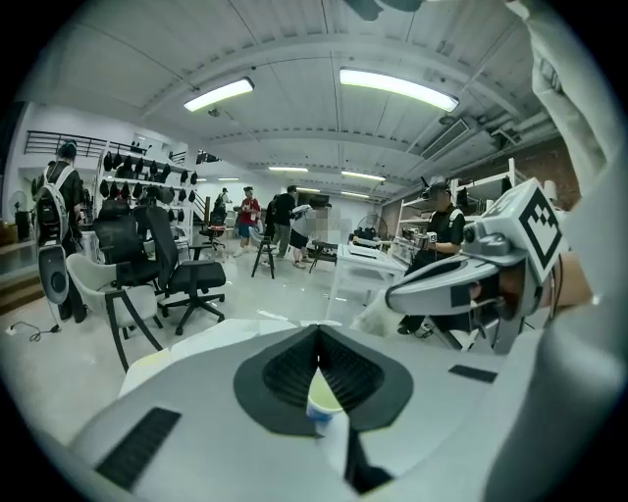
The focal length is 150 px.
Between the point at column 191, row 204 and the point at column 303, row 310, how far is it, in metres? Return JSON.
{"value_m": 3.34}
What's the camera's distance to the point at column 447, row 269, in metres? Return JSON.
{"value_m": 0.13}
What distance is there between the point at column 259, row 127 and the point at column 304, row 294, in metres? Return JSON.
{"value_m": 3.48}
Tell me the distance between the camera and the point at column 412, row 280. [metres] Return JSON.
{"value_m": 0.14}
